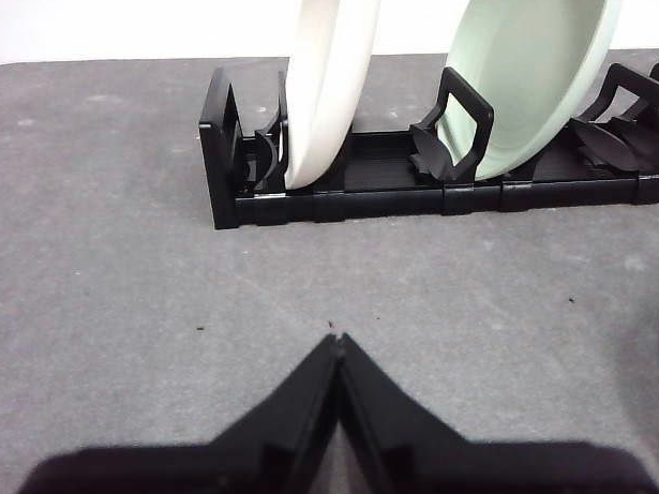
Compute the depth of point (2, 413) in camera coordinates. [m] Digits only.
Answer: 0.228
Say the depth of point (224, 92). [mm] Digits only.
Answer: 360
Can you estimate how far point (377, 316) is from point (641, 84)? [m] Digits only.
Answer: 0.318
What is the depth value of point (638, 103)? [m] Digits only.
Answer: 0.456
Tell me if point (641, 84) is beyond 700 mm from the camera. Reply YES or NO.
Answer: NO
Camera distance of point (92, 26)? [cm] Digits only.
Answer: 65.2
